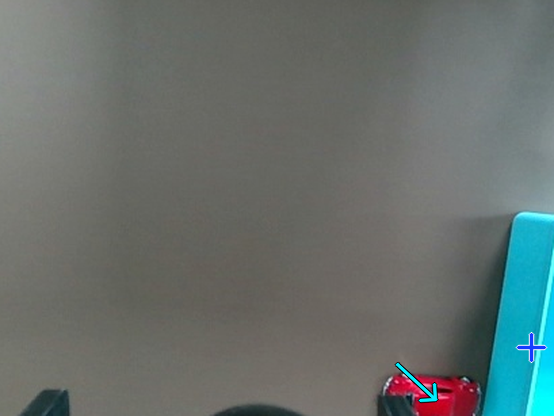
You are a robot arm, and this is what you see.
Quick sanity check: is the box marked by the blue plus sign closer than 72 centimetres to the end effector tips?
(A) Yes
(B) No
A
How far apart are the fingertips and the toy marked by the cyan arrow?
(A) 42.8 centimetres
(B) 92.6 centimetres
A
